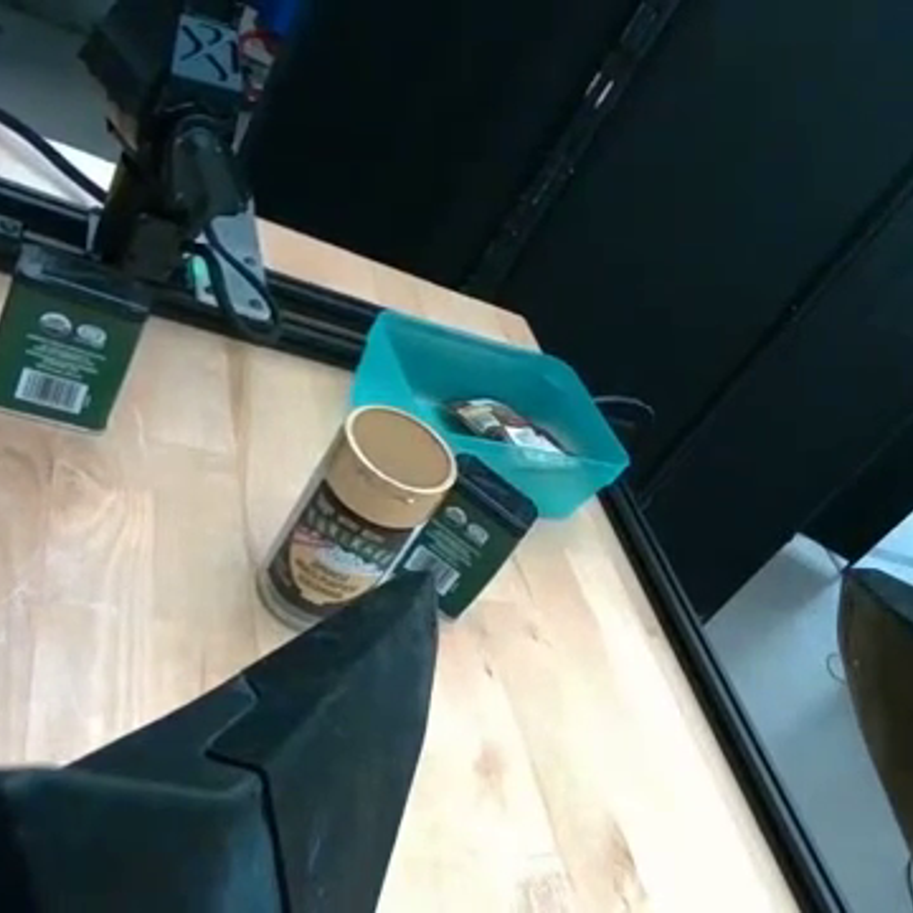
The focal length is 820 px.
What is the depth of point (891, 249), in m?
1.466
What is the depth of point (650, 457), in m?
1.679
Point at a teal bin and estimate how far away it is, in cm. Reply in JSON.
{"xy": [432, 366], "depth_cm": 62.3}
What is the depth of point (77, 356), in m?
0.397
